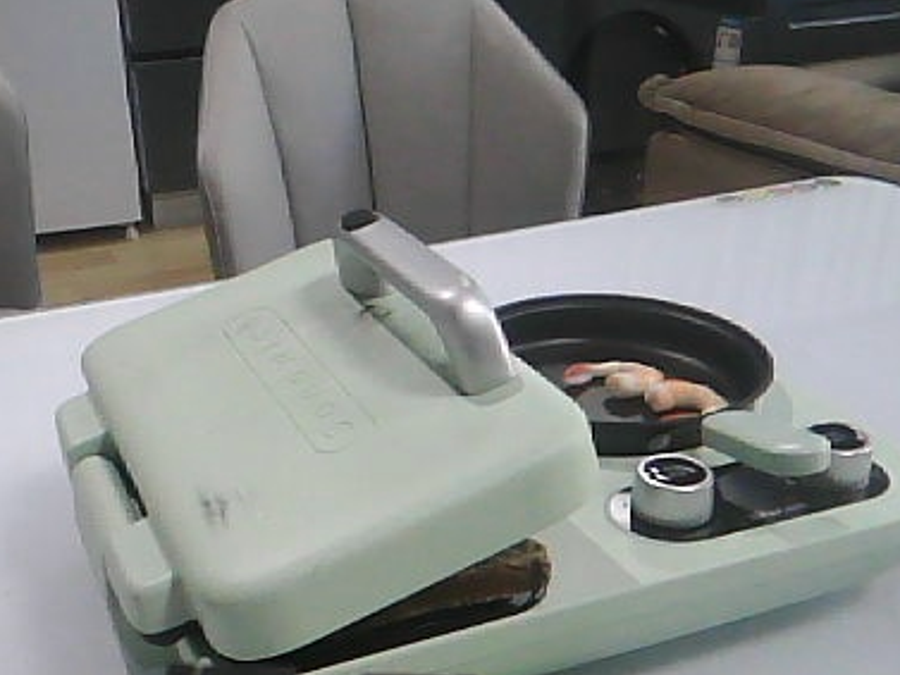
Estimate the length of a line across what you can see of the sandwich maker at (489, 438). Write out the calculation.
True size ≈ 17.4 cm
Edges: (437, 253), (554, 669)
Apparent size = sqrt((554 - 437)^2 + (669 - 253)^2) = 432 px
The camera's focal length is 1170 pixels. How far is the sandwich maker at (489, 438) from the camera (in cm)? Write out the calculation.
Depth = focal length * true size / apparent size = 1170 * 17.4 / 432 = 47.1 cm
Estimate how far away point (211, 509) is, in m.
0.442
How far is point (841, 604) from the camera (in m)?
0.549
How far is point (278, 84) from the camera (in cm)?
137.8
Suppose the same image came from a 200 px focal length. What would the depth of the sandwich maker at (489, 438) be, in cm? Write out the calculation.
Depth = focal length * true size / apparent size = 200 * 17.4 / 432 = 8.1 cm
